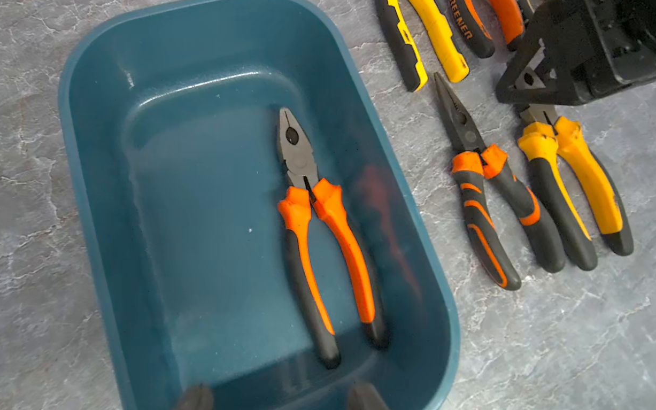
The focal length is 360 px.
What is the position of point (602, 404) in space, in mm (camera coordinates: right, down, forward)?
(184, 128, 281)

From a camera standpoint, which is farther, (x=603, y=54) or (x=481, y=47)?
(x=481, y=47)

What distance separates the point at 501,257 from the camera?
271 mm

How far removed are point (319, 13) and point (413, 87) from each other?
0.352ft

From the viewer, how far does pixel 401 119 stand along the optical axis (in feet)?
0.98

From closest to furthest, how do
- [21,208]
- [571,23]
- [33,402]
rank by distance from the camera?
[33,402] < [21,208] < [571,23]

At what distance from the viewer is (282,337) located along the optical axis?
23.0 cm

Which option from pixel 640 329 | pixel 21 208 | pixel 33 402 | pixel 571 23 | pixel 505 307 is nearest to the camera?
pixel 33 402

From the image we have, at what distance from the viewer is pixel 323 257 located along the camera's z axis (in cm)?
25.2

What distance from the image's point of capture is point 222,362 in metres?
0.22

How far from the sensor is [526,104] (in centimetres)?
33.1

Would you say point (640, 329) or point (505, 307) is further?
point (640, 329)

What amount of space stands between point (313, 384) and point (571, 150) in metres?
0.26

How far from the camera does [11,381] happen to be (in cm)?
18.4

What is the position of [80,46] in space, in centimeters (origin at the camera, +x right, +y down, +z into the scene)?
(-13.5, -8.1, 17.7)

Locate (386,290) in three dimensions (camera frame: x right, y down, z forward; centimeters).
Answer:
(3.6, 5.1, 24.2)

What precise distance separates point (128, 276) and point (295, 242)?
10.2 cm

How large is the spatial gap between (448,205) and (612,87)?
0.365 ft

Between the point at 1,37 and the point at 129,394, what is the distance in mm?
259

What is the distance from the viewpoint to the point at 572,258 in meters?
0.30

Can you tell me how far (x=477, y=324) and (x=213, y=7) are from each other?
10.47 inches

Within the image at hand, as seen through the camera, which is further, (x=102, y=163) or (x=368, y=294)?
(x=368, y=294)

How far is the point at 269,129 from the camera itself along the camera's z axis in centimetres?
26.4
